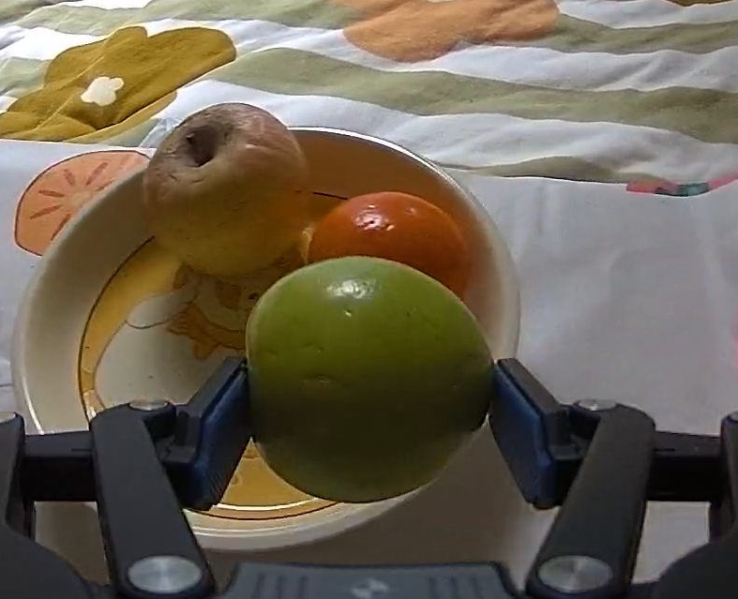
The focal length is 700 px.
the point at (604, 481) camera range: 7.9cm
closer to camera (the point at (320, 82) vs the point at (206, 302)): The point at (206, 302)
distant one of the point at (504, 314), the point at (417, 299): The point at (504, 314)
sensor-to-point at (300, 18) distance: 77.1cm
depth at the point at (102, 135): 68.0cm
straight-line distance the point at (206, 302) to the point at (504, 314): 13.0cm
